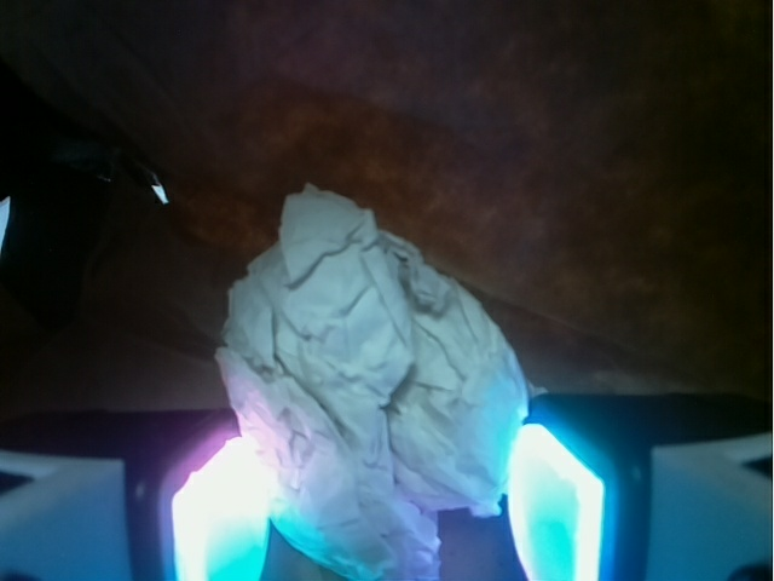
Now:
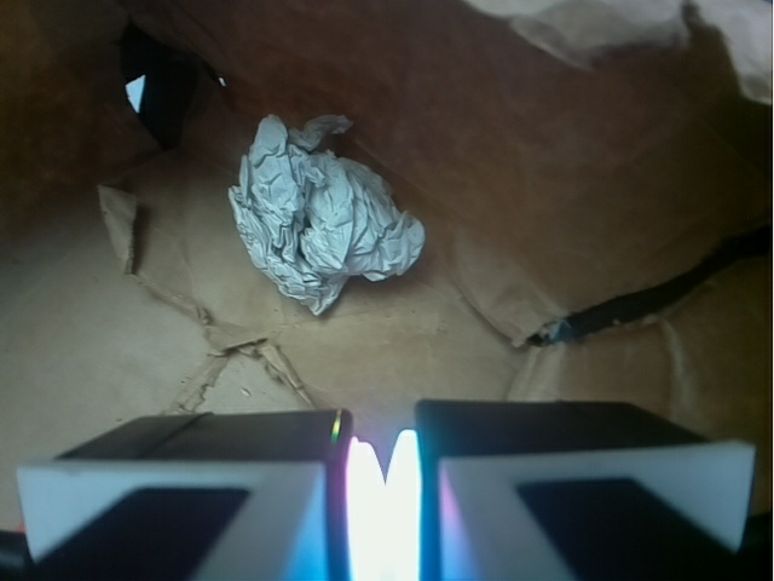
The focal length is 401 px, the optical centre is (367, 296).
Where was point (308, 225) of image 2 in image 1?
moved
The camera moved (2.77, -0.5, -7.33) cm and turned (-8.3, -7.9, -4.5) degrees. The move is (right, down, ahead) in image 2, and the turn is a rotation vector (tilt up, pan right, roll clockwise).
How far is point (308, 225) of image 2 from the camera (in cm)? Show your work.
Match in image 1: it moved, so can't triangulate
Estimated depth ≈ 10.8 cm
